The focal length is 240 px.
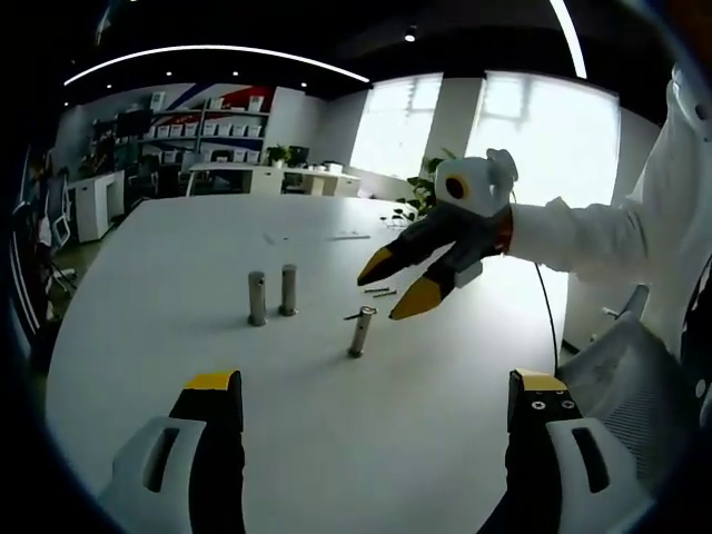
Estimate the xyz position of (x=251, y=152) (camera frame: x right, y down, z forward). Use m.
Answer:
(-2.598, -2.603, 4.189)

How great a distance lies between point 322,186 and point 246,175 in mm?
1270

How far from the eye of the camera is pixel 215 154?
3.708 m

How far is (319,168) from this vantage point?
3.556 metres

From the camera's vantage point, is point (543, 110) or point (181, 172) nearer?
point (543, 110)

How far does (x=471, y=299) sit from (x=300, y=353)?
1.196ft

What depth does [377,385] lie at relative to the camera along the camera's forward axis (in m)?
0.228

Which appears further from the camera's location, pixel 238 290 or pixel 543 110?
pixel 543 110

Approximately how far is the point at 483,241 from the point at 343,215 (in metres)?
0.715

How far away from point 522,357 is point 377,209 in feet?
3.194

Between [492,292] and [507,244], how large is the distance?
0.328 m

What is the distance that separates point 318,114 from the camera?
15.127ft

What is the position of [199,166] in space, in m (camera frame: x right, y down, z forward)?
(-2.222, -1.376, 2.228)

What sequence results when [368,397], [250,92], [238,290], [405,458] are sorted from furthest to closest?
[250,92], [238,290], [368,397], [405,458]

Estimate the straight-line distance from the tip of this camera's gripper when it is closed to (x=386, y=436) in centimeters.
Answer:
10.6

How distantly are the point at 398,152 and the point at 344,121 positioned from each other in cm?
182.0

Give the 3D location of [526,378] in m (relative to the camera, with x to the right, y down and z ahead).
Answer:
(0.074, 0.051, 0.087)

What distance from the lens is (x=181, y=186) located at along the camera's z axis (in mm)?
2989

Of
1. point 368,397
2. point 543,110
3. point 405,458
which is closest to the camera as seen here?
point 405,458

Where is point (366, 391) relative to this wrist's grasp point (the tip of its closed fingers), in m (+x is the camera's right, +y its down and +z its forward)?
(-0.008, 0.061, 0.102)

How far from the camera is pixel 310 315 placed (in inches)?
12.16

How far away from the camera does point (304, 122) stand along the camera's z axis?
453.1 centimetres

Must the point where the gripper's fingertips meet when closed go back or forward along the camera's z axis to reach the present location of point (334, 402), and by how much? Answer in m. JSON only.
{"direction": "forward", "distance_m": 0.082}

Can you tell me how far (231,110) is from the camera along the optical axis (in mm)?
3431

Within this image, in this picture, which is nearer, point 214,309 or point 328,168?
point 214,309

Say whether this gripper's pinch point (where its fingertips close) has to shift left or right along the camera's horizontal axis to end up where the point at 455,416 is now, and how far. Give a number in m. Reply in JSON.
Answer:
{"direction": "right", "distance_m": 0.085}

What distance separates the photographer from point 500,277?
649mm
